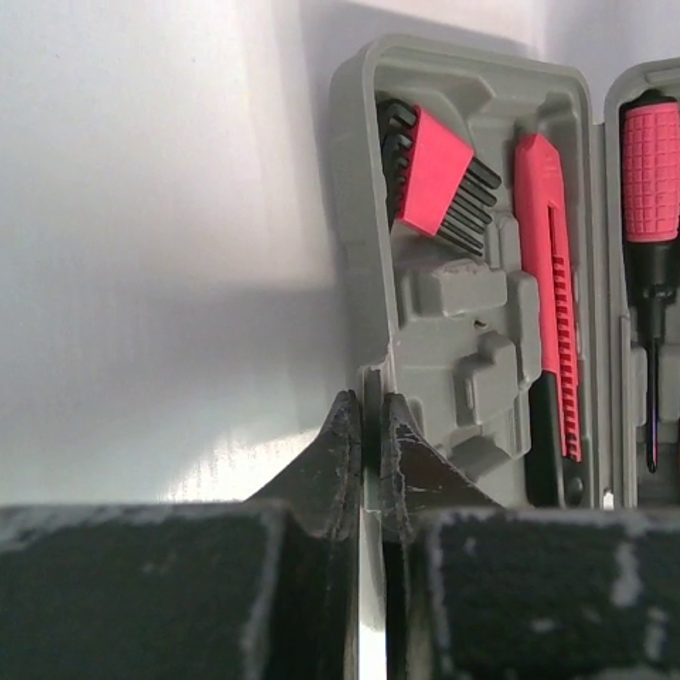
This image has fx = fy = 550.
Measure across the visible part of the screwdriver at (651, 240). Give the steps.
Real size ≈ 16.5 cm
Endpoints: (651, 89), (651, 472)
Apparent size = 472 - 89 = 383 px
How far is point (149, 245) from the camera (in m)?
0.127
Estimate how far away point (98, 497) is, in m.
0.123
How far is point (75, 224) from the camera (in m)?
0.116
